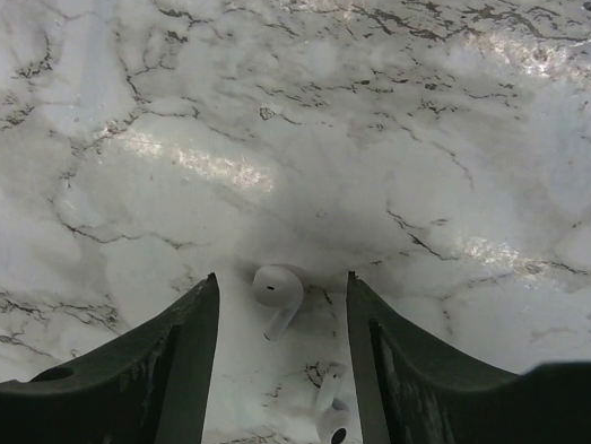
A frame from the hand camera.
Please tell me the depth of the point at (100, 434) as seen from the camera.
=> 6.1 centimetres
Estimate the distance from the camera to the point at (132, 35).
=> 14.5 centimetres
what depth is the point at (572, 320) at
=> 14.7 centimetres
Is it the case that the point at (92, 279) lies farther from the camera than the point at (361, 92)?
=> yep
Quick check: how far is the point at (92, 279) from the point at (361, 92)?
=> 12.9 centimetres
